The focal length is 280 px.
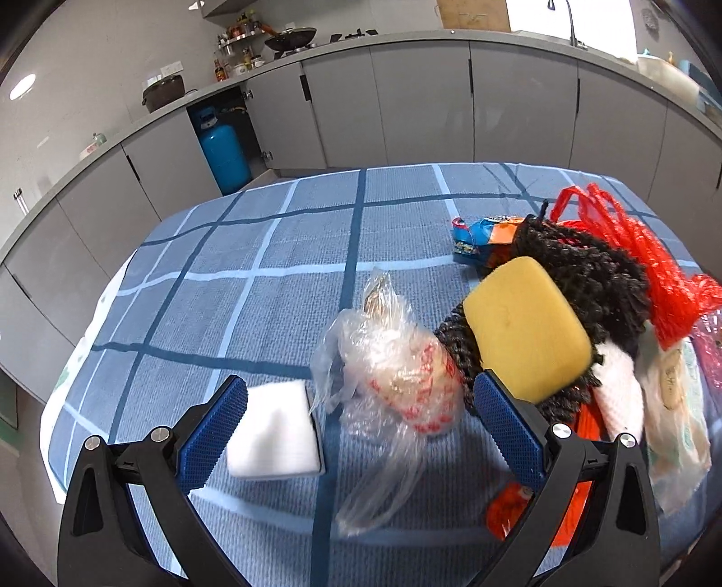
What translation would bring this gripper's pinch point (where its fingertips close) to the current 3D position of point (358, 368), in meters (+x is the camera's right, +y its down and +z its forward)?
(0.001, 0.002, 0.008)

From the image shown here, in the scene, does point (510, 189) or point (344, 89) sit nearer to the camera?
point (510, 189)

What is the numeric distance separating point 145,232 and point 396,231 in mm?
1345

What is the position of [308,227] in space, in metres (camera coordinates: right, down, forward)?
(-0.056, -0.079, 0.309)

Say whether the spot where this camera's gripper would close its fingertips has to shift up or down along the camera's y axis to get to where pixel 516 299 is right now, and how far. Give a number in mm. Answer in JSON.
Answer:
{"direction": "up", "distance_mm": 33}

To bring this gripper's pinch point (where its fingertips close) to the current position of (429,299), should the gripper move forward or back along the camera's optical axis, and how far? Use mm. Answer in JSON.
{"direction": "forward", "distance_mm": 82}

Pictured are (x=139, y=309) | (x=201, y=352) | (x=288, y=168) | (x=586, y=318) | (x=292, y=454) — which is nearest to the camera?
(x=586, y=318)

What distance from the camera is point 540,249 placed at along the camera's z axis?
12.6 centimetres

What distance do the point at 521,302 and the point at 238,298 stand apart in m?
0.237

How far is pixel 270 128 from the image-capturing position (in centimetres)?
139.8

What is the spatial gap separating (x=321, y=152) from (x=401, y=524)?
160.4 cm

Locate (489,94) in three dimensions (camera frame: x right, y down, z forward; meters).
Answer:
(0.507, -0.779, 0.777)

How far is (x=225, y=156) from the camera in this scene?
54.93 inches

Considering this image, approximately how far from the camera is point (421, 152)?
113.8cm

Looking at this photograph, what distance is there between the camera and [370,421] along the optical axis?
0.145m

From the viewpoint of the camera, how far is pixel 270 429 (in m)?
0.140

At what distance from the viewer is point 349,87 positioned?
3.375ft

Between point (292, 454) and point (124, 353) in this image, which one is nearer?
point (292, 454)

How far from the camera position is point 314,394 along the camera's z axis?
17.4cm

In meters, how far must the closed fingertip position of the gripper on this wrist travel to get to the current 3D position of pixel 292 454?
0.061

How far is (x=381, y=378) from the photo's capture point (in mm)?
130

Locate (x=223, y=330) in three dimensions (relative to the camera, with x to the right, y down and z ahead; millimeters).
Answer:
(-121, 31, 229)

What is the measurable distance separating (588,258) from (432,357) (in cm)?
9.6

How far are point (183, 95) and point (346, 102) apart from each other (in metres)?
0.933

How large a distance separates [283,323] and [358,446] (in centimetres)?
11.8

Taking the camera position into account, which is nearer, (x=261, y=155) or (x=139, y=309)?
(x=139, y=309)

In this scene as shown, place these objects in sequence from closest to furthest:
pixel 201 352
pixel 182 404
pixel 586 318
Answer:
pixel 586 318 → pixel 182 404 → pixel 201 352
